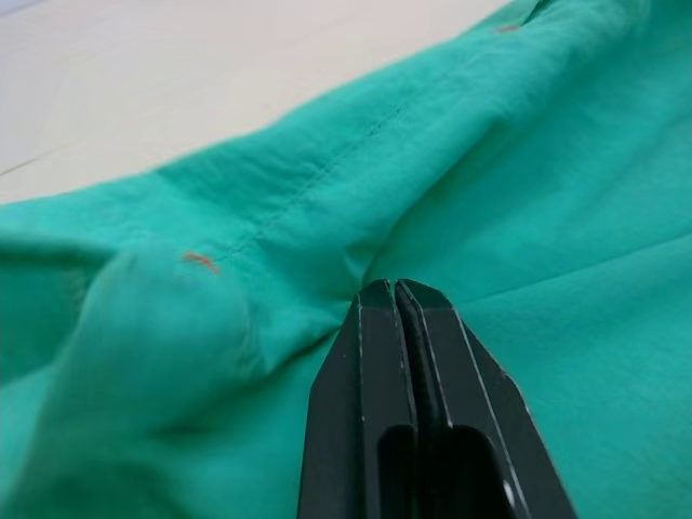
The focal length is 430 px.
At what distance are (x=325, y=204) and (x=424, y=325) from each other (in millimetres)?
35

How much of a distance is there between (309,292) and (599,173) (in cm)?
7.9

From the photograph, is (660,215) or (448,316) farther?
(660,215)

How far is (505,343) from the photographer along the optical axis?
0.292 feet

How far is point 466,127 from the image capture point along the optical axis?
9.5 cm

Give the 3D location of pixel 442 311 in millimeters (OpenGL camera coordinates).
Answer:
(17, -9, -74)

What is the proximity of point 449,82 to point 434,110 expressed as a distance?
10 mm

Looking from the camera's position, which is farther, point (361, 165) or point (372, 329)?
point (361, 165)

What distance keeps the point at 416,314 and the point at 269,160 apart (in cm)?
5.1

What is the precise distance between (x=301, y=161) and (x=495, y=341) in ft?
0.192

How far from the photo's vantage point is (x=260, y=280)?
0.088 meters

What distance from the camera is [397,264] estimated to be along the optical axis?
0.317 feet

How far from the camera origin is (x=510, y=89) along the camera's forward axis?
98 millimetres

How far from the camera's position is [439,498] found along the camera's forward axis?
60 millimetres

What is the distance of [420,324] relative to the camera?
7.1 centimetres

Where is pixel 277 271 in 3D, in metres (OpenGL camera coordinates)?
(-0.014, -0.003, -0.089)

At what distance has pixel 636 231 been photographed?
0.326 feet

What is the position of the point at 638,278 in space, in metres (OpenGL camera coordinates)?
(0.064, -0.004, -0.092)

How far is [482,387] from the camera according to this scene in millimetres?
63

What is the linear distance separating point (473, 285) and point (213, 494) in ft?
0.215

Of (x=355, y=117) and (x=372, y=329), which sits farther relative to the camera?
(x=355, y=117)
